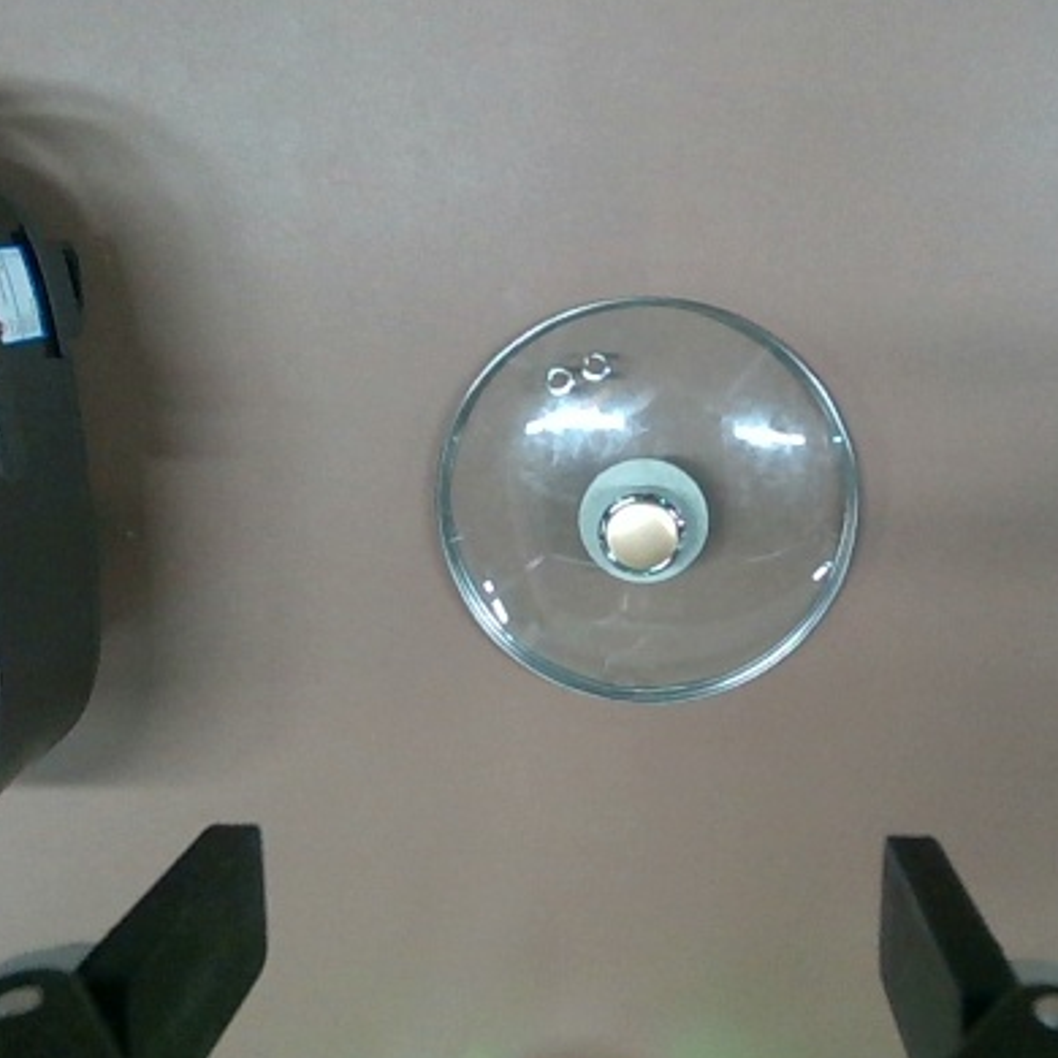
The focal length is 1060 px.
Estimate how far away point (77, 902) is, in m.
0.677
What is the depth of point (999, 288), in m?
0.573
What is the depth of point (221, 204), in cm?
56.9
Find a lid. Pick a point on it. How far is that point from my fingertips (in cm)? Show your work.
Where the fingertips would meet: pixel (574, 892), depth: about 16.4 cm
Lid: pixel (647, 470), depth: about 57.1 cm
Ahead = object depth - fingertip depth = 57.1 - 16.4 = 40.7 cm
Right of the fingertips: about 1.4 cm
Down from the fingertips: about -7.5 cm
Straight-line distance = sqrt(ahead^2 + right^2 + down^2) = sqrt(40.7^2 + 1.4^2 + (-7.5)^2) = 41.4 cm
